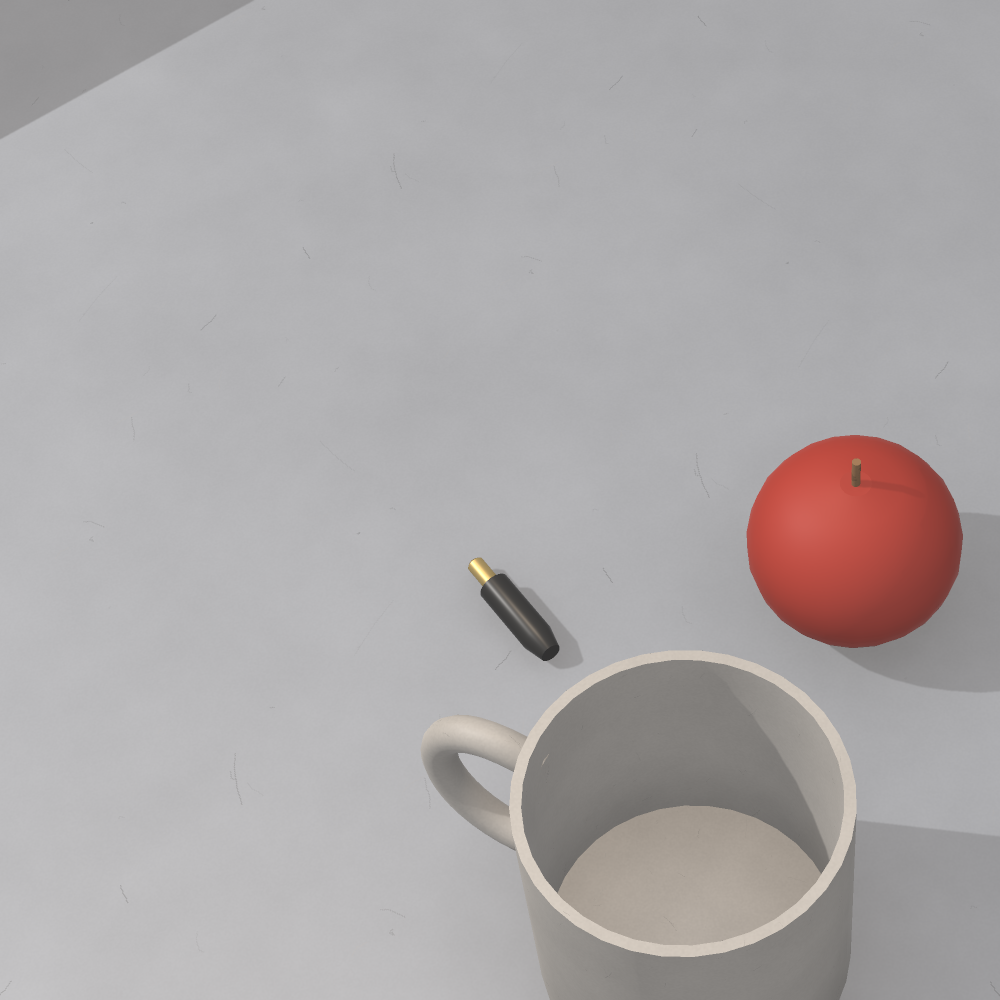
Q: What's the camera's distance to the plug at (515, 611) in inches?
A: about 27.7 inches
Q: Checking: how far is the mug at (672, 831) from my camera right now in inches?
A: about 26.1 inches
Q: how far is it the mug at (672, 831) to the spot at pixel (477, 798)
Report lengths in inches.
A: about 2.3 inches
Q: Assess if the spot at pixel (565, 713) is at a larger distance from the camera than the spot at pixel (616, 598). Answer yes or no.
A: no
